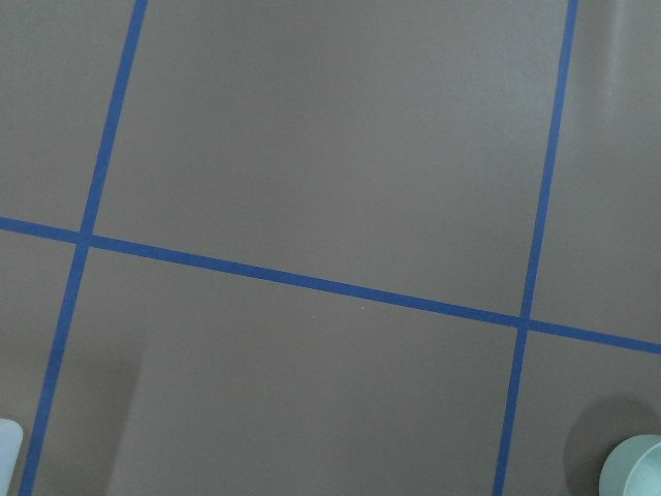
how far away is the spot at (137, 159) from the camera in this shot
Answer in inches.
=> About 16.0 inches
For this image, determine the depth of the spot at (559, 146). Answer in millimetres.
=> About 470 millimetres
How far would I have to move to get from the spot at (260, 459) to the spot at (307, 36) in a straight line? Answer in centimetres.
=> About 37.5 centimetres
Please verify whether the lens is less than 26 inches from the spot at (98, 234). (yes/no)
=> Yes
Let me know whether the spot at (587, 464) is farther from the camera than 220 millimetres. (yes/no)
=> Yes
